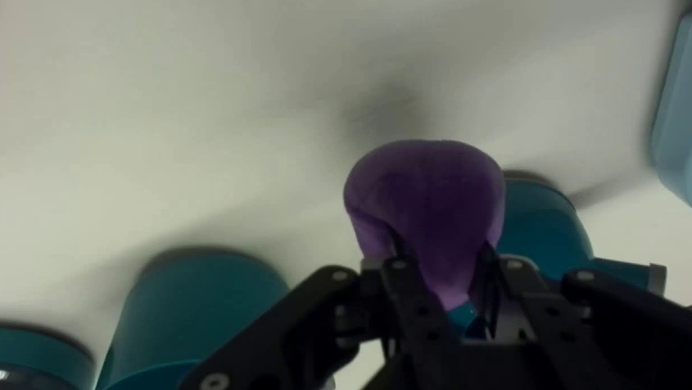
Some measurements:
**Which is the far one, point 539,69 or point 632,291?**
Point 539,69

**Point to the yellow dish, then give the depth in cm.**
Not in frame

**Tell me the distance from the camera to the purple plushy.**
14.9 cm

